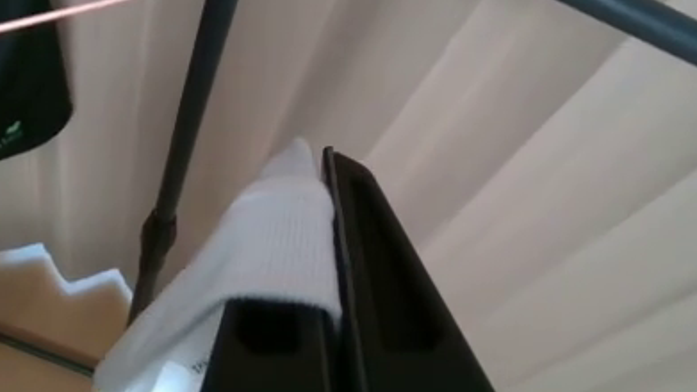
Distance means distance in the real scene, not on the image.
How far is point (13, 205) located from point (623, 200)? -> about 43.1 inches
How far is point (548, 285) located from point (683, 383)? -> about 16.3 inches
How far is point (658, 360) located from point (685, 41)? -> about 40.0 inches
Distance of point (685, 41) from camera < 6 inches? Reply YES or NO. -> NO
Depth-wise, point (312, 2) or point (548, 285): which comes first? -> point (312, 2)
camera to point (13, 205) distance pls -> about 44.0 inches
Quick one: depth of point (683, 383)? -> about 46.7 inches
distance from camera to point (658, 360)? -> about 44.9 inches
